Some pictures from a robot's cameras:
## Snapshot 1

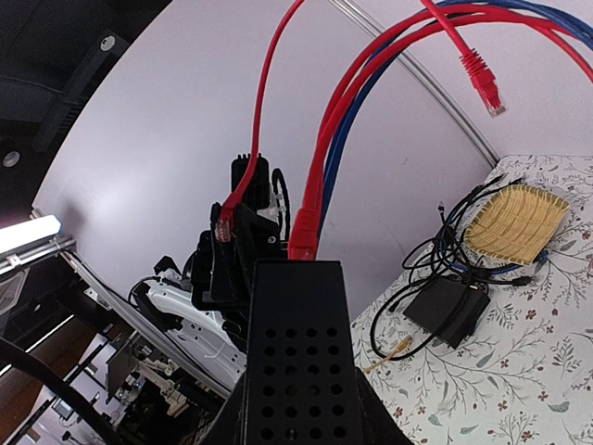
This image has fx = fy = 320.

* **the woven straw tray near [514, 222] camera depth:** 19.6 inches
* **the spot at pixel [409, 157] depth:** 29.9 inches
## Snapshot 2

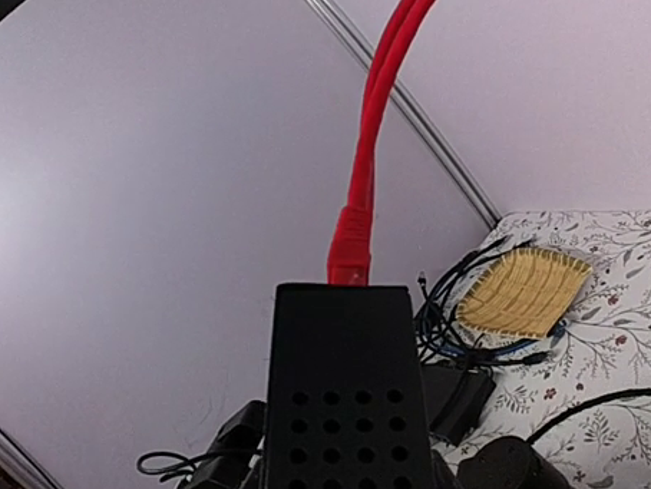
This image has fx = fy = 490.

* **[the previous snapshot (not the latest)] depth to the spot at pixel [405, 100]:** 28.8 inches
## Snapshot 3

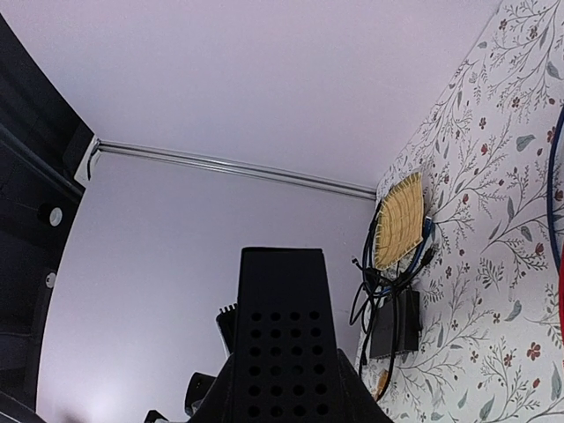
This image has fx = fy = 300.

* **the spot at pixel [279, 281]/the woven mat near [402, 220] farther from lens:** the woven mat near [402, 220]
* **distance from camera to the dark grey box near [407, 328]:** 16.4 inches
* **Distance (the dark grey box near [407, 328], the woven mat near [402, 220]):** 9.4 inches
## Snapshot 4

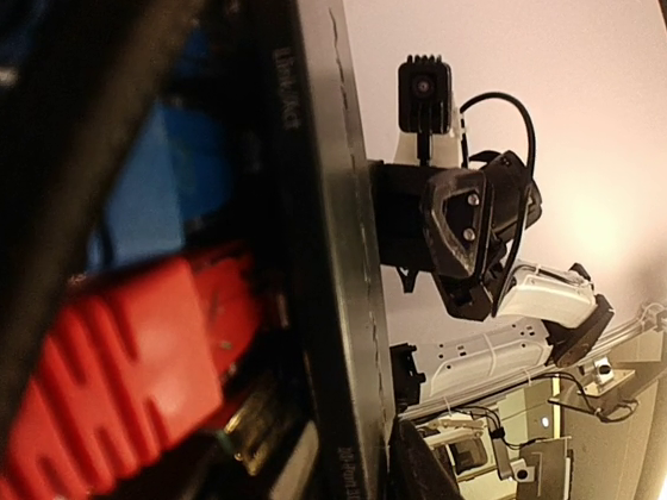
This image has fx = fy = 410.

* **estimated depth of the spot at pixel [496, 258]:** 14.0 inches
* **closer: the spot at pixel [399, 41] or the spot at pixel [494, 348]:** the spot at pixel [494, 348]
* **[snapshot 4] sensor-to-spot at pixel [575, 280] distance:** 17.7 inches
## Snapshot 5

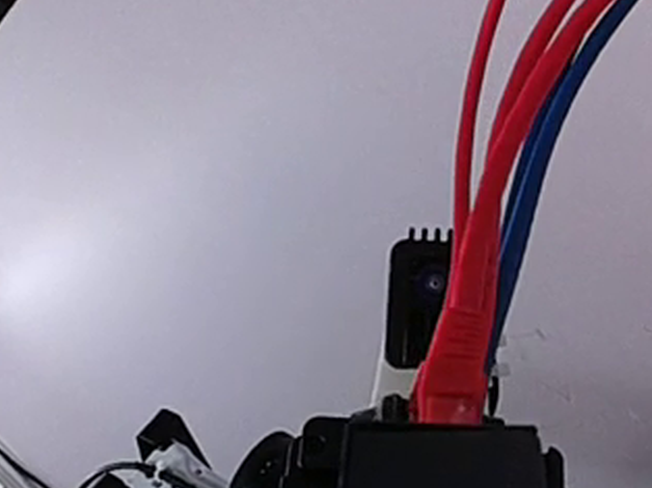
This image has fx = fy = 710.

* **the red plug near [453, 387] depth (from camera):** 4.3 inches
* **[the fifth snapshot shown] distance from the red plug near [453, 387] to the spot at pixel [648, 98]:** 27.2 inches
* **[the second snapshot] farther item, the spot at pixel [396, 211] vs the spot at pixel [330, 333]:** the spot at pixel [396, 211]
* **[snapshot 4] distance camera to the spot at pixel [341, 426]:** 2.6 inches
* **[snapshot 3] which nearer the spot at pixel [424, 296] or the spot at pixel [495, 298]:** the spot at pixel [495, 298]
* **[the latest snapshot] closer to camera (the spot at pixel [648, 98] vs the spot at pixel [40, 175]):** the spot at pixel [648, 98]
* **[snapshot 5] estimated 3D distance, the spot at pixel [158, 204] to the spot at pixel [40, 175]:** 6.4 inches
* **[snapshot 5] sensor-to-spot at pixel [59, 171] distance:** 31.8 inches
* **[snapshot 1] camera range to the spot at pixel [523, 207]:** 19.4 inches
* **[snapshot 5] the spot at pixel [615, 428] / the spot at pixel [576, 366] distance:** 3.5 inches
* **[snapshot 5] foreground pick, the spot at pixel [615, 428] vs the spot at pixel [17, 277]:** the spot at pixel [615, 428]
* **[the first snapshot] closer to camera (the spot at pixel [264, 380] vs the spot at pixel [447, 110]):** the spot at pixel [264, 380]
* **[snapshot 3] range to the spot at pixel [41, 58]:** 20.5 inches
